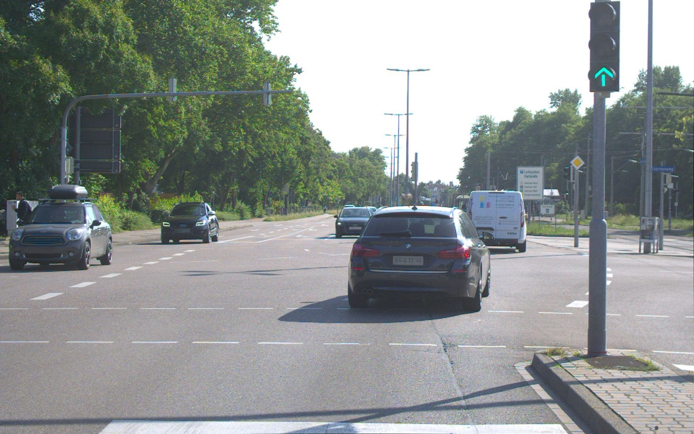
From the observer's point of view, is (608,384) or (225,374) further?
(225,374)

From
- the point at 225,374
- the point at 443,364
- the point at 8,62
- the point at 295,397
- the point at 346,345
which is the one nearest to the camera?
the point at 295,397

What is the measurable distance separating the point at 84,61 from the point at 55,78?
11.0 m

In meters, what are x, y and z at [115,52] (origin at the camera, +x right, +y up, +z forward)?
(-9.36, 6.48, 50.69)

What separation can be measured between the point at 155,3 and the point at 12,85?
12780 millimetres

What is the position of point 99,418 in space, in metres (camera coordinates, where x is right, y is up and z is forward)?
(-1.71, -1.42, 8.63)

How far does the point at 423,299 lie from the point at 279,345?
4276 mm

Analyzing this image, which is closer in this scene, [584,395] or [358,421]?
[358,421]

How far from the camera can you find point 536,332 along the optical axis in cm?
1473

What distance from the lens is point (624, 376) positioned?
32.8 feet

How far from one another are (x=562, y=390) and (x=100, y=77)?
42309 millimetres

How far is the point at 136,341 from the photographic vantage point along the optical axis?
1332 centimetres

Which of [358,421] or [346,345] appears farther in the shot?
[346,345]

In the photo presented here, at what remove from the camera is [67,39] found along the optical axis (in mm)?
45211

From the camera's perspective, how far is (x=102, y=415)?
872 cm

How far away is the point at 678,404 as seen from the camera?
341 inches

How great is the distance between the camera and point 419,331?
14549 mm

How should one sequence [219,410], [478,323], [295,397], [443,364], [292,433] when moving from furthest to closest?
[478,323] → [443,364] → [295,397] → [219,410] → [292,433]

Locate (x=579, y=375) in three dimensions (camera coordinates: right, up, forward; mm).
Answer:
(1915, -1315, 10090)

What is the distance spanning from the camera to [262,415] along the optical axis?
8.78m

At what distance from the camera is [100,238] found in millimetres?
28494

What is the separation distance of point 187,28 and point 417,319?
39.8 metres

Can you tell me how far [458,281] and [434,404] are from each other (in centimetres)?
687
